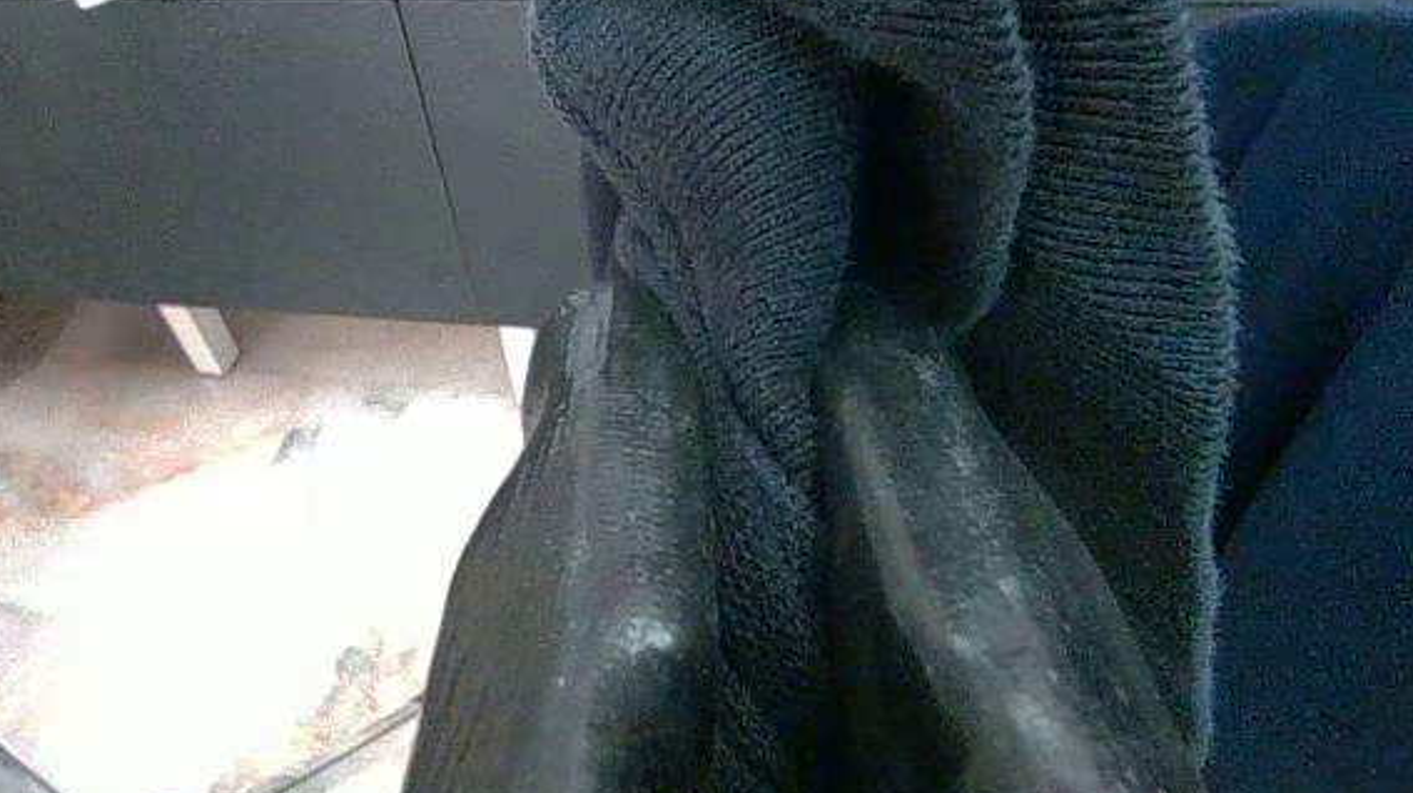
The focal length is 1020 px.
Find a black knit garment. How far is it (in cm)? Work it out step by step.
Location: (838, 56)
Edges: (670, 310), (1214, 187)
Size in the image = sqrt((1214 - 670)**2 + (310 - 187)**2) = 558 px
Real size ~ 3.9 cm
Depth = focal length * real size / size in the image = 1020 * 3.9 / 558 = 7.1 cm
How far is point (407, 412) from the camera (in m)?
1.068
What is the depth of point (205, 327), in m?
1.066
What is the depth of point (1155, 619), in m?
0.084
